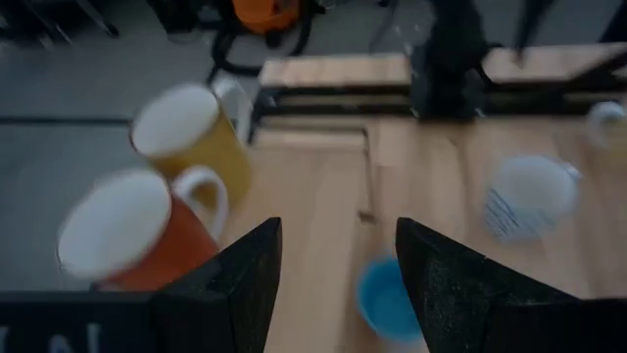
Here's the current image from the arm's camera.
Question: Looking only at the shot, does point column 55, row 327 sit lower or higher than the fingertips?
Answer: lower

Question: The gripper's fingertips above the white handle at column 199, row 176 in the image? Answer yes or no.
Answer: no

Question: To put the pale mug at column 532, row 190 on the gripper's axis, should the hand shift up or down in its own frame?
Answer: down

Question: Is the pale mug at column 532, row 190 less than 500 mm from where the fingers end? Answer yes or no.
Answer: yes

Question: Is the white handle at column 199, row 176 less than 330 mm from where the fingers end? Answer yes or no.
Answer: yes

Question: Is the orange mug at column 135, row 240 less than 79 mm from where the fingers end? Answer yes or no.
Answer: no

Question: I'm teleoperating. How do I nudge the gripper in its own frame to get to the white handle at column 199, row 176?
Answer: 111 mm to the left, 35 mm down, 161 mm forward

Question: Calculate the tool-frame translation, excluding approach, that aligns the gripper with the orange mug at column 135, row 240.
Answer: 141 mm to the left, 64 mm down

